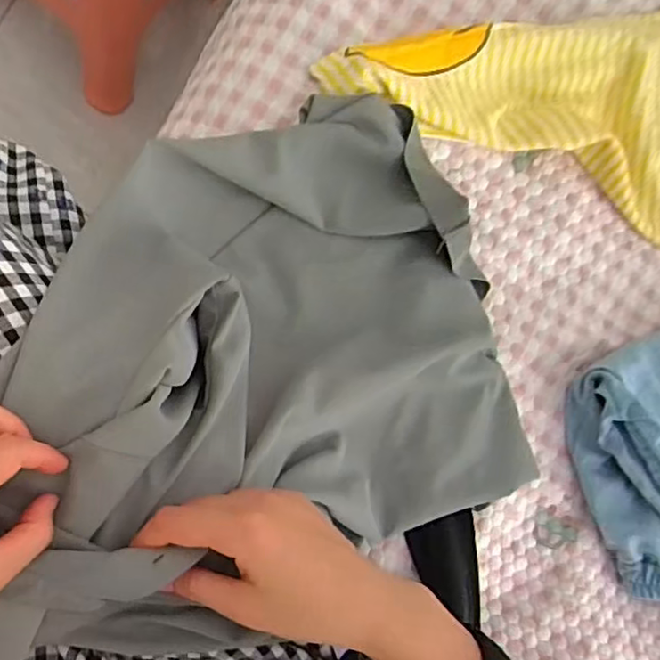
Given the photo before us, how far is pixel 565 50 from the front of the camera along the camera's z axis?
65.3cm

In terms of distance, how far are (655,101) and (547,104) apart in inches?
3.75

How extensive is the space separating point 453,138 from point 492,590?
40.9 cm

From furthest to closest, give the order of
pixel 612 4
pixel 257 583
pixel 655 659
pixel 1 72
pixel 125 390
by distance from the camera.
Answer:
1. pixel 1 72
2. pixel 612 4
3. pixel 655 659
4. pixel 125 390
5. pixel 257 583

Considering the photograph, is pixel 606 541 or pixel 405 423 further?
pixel 606 541

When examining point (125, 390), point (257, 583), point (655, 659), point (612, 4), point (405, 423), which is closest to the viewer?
point (257, 583)

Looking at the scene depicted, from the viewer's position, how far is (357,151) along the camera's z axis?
1.800 feet

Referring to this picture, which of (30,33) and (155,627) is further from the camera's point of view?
(30,33)

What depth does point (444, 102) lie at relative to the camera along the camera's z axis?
61.1 centimetres

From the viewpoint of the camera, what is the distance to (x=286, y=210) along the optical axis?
52.6 cm

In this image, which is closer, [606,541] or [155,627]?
[155,627]

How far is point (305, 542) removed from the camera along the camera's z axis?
11.49 inches

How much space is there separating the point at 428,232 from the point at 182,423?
0.285 metres

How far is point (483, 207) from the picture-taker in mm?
636

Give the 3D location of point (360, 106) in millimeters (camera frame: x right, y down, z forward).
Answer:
(14, -172, 557)

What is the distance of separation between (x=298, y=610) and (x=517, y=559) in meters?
0.371

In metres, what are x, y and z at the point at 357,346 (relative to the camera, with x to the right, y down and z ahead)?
(0.017, 0.018, 0.510)

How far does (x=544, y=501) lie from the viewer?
0.611 metres

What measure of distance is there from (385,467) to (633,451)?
0.230 m

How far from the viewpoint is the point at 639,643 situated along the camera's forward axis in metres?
0.611

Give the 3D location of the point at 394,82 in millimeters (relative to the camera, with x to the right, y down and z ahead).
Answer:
(41, -194, 579)

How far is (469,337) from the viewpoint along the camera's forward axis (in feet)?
1.790

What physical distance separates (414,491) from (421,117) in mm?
319
